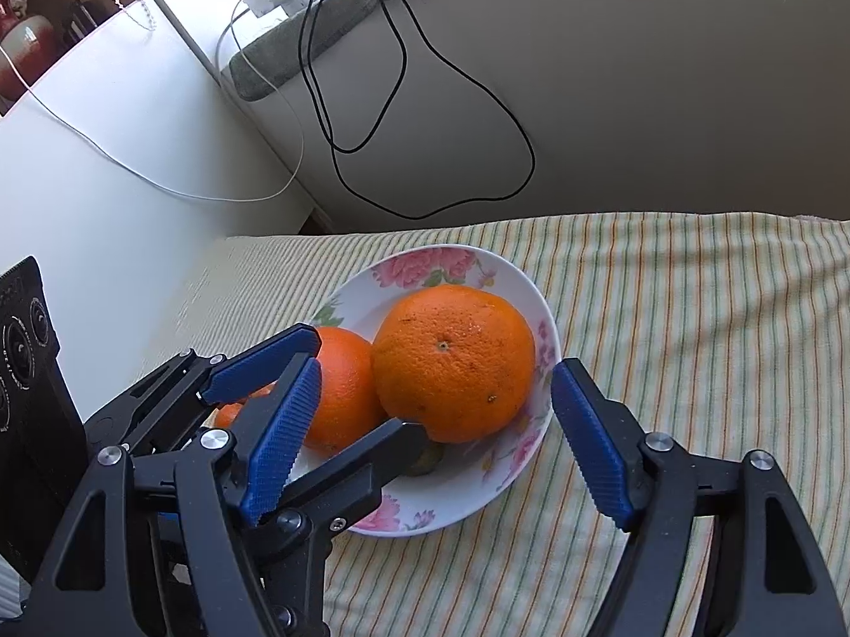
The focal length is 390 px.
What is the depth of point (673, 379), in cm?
16.3
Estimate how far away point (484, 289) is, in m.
0.228
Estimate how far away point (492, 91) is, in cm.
40.3
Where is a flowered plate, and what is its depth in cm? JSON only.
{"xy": [474, 471], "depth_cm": 16.3}
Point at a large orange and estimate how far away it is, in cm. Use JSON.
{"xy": [453, 351], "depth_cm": 15.3}
